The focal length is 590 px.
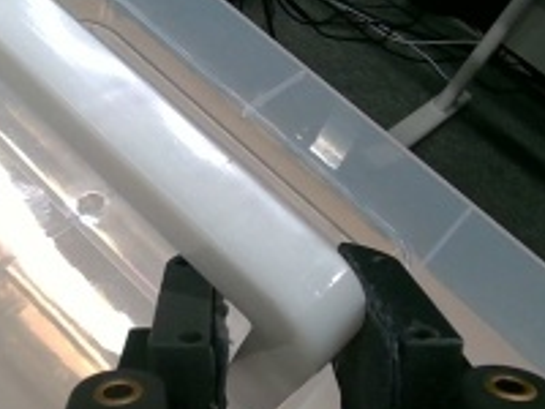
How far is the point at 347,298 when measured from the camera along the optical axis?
90 mm

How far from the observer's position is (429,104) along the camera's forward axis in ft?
5.356

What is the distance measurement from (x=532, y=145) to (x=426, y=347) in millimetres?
1812

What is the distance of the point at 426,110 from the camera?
63.51 inches

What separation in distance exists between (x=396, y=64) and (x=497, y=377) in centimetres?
175.3

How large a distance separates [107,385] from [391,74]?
1.719 metres

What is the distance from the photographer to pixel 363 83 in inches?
64.91

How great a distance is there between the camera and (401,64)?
1756mm

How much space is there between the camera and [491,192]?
156.0 centimetres

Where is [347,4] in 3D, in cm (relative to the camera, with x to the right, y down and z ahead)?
(21.9, -59.5, 184.4)

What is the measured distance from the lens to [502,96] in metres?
1.833

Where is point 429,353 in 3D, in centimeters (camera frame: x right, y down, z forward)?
(1.9, 1.9, 7.4)

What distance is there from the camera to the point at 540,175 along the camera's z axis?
1.668 m

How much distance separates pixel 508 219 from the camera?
1520 mm

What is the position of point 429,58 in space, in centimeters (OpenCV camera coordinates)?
(45.2, -42.2, 180.6)
